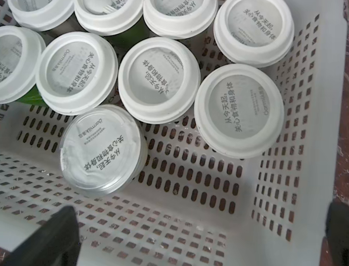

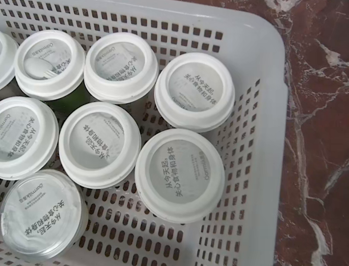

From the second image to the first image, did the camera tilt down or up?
down
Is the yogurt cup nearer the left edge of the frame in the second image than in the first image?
yes
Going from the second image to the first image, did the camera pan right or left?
left
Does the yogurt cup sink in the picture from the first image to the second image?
yes
